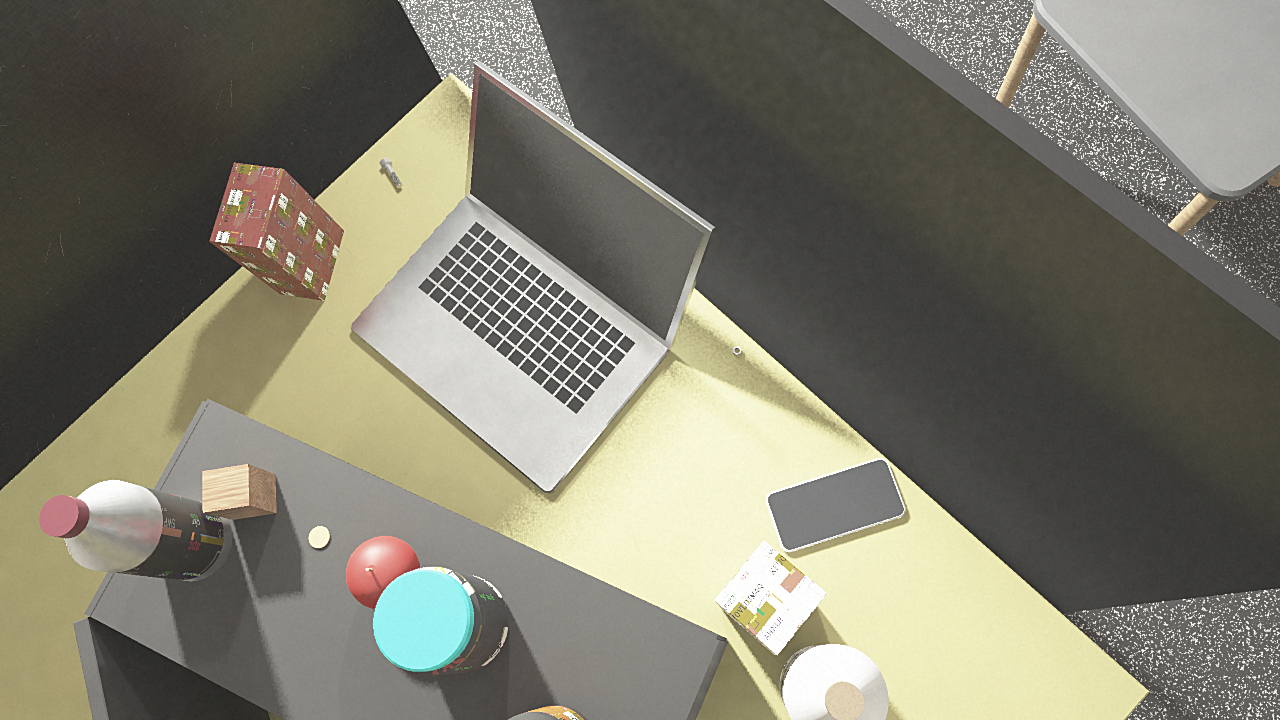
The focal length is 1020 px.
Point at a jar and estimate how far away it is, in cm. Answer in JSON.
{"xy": [440, 622], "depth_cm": 75.3}
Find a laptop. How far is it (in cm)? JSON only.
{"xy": [539, 287], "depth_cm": 125.4}
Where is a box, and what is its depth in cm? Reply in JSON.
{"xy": [277, 231], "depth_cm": 115.4}
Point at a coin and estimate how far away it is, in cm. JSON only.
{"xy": [319, 537], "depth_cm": 89.9}
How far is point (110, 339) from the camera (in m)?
1.36
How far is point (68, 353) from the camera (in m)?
1.32
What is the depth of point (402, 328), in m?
1.26
